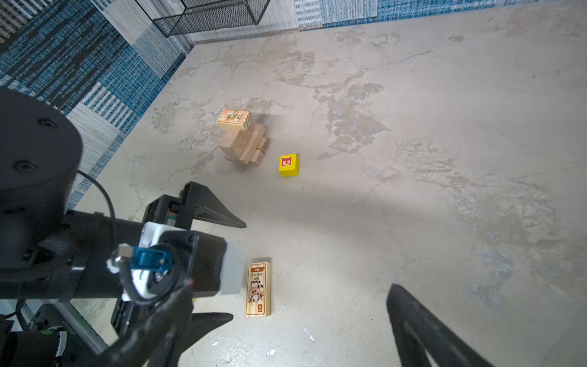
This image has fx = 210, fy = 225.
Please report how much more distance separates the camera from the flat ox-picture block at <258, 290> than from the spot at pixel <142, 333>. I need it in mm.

about 207 mm

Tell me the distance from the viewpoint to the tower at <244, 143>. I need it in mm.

about 368 mm

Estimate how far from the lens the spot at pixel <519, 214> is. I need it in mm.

about 237 mm

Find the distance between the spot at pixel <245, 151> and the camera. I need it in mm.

about 367 mm

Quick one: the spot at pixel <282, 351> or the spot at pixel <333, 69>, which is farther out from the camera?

the spot at pixel <333, 69>

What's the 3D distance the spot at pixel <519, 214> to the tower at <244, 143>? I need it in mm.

about 374 mm

